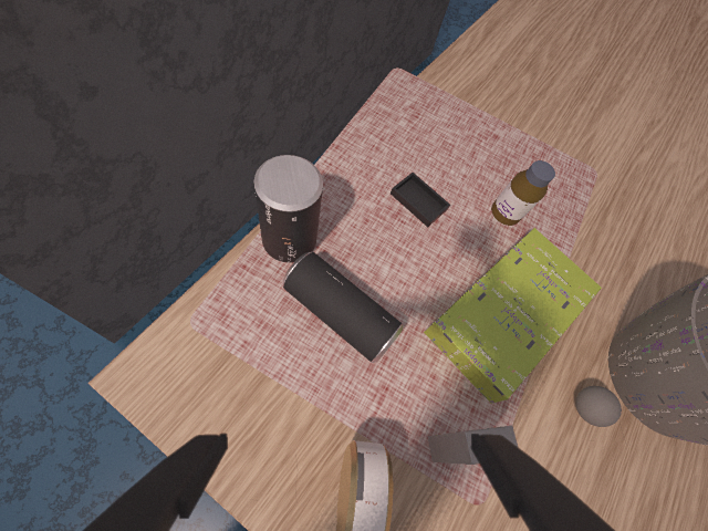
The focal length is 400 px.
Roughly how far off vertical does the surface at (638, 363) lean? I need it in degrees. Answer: Roughly 9 deg
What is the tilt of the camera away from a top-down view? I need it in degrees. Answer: Roughly 26 deg
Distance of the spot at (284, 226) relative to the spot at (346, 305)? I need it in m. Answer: Roughly 0.102m
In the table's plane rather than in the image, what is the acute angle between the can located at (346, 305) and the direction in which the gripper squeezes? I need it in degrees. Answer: Roughly 39 deg
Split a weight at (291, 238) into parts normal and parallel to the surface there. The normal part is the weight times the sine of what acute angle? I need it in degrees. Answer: Roughly 0 deg
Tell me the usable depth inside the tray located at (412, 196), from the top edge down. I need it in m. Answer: Roughly 0.010m
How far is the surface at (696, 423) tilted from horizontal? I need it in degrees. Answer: Roughly 83 deg
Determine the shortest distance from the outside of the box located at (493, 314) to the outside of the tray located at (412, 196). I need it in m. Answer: Roughly 0.094m
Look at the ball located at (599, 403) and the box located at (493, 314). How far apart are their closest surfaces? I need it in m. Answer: Roughly 0.058m
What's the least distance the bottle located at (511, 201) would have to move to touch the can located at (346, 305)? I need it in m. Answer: Roughly 0.221m
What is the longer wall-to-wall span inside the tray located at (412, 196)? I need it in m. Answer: Roughly 0.063m
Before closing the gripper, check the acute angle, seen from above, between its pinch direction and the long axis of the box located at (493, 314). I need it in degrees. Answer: Roughly 42 deg
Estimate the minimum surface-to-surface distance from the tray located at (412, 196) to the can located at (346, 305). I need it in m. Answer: Roughly 0.143m
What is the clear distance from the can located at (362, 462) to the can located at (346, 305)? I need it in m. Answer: Roughly 0.078m
